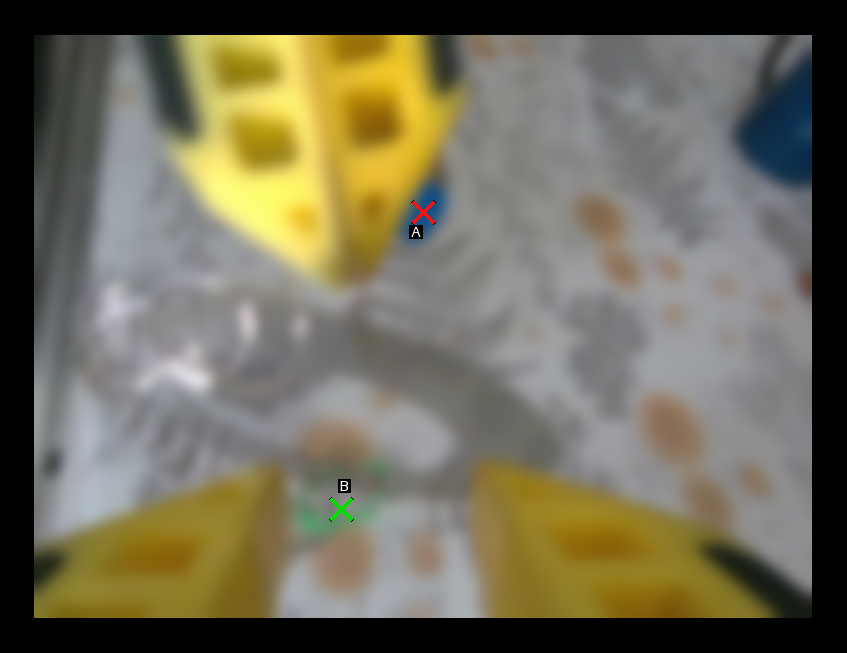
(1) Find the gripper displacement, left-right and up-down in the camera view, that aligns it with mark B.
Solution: Left: 0.6 inches; down: 5.0 inches.
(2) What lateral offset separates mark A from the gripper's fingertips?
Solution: Right: 1.2 inches.
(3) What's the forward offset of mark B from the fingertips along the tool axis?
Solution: 4.4 inches.
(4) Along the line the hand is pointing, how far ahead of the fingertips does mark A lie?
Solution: 10.1 inches.
